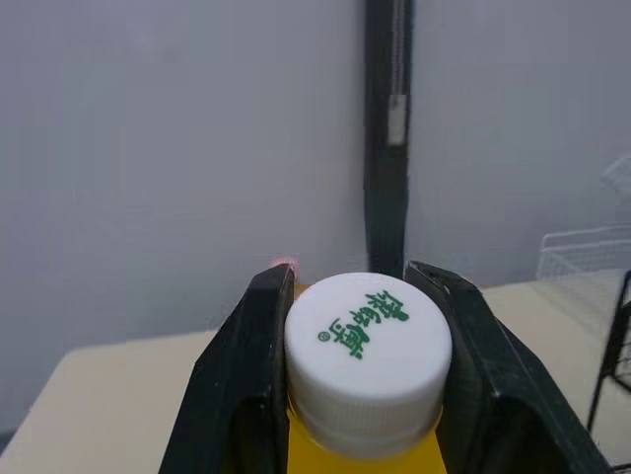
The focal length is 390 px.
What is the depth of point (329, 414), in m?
0.065
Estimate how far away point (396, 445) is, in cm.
6.7
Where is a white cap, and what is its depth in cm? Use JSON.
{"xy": [369, 340], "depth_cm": 6.9}
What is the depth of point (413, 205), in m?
0.709
